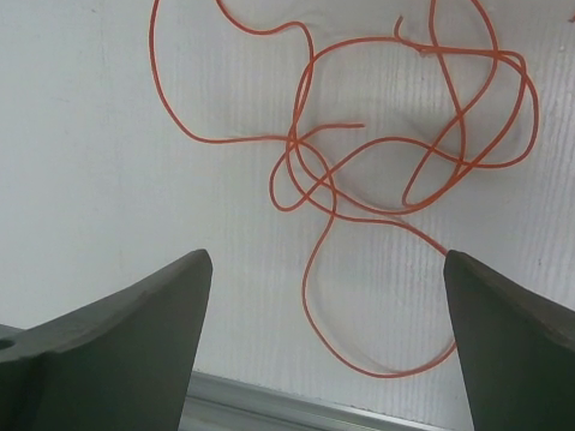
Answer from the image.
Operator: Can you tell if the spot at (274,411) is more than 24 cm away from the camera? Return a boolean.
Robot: True
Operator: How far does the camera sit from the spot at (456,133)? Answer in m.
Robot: 0.226 m.
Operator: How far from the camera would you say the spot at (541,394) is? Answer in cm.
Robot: 8.0 cm.
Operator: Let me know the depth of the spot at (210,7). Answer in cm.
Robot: 25.8 cm.
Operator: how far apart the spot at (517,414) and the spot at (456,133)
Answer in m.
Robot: 0.162 m.
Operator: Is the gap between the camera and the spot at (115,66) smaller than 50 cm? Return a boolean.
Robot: True
